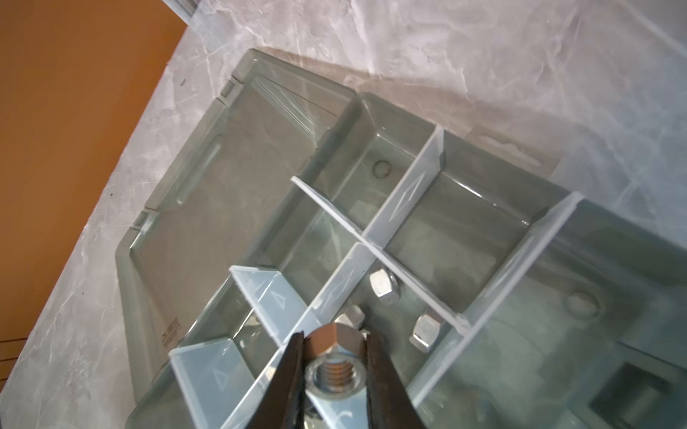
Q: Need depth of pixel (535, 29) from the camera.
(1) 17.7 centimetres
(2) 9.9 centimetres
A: (1)
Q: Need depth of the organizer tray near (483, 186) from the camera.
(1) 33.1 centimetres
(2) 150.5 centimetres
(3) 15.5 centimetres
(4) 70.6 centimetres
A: (3)
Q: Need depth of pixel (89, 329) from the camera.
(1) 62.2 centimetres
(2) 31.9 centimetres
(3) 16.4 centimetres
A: (2)
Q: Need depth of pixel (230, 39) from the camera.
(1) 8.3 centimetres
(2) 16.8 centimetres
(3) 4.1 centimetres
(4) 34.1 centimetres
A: (4)
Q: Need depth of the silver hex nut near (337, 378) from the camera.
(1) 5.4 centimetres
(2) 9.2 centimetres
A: (2)
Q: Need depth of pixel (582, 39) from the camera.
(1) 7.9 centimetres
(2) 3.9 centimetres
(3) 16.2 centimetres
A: (3)
